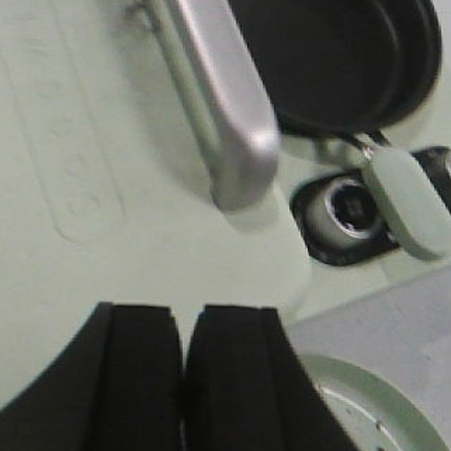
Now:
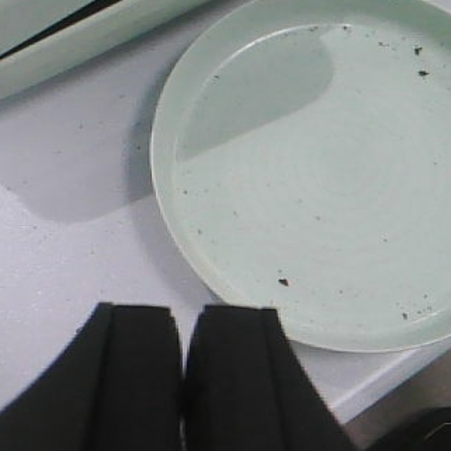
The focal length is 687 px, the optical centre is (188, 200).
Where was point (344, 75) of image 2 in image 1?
hidden
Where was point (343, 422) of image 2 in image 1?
out of view
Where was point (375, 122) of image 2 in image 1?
out of view
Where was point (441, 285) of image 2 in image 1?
out of view
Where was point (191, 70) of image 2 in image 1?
hidden
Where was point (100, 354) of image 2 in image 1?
on the gripper
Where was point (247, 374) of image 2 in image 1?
on the gripper
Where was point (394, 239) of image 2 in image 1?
out of view
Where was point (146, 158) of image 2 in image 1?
out of view
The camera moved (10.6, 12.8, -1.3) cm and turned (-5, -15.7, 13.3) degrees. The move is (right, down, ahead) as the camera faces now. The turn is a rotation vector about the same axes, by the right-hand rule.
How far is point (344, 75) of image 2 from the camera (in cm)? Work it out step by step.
In image 1: hidden, so can't triangulate
Depth by eye: about 34.7 cm
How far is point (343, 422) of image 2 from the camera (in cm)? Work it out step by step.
In image 1: out of view, so can't triangulate
Depth by eye: about 29.9 cm
